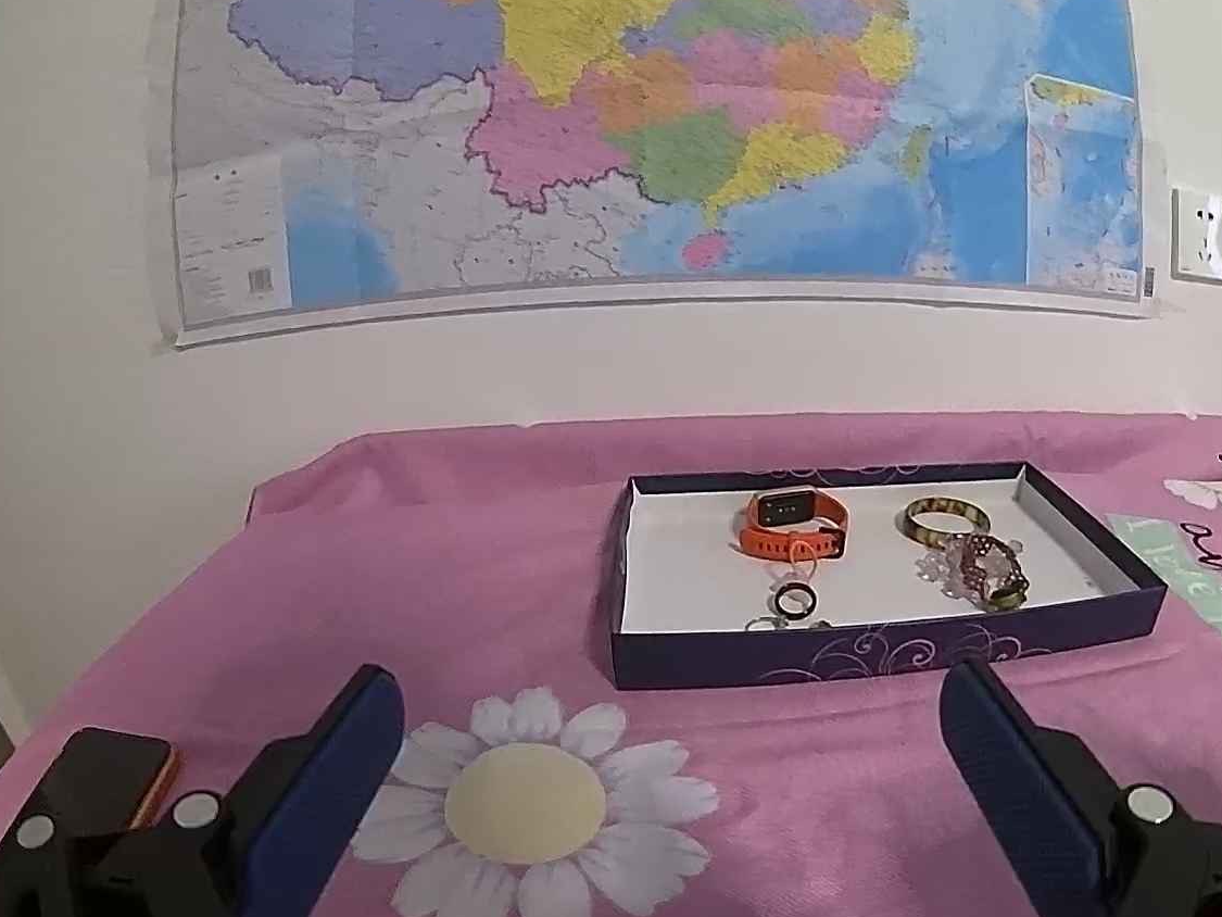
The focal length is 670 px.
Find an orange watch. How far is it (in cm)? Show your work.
Pixel: (776, 509)
Endpoints: (746, 524), (847, 524)
Size in the image = 847 - 746 = 101 px
True size: about 6.8 cm
Distance from the camera = focal length * true size / size in the image = 670 * 6.8 / 101 = 45.1 cm
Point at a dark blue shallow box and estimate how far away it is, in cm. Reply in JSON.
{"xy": [685, 598], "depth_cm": 36.7}
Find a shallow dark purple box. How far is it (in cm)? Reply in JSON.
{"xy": [903, 647], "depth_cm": 28.8}
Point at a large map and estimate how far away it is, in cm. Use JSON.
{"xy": [504, 38], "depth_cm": 42.9}
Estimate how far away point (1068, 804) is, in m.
0.065
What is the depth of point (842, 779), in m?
0.238
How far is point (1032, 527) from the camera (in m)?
0.421
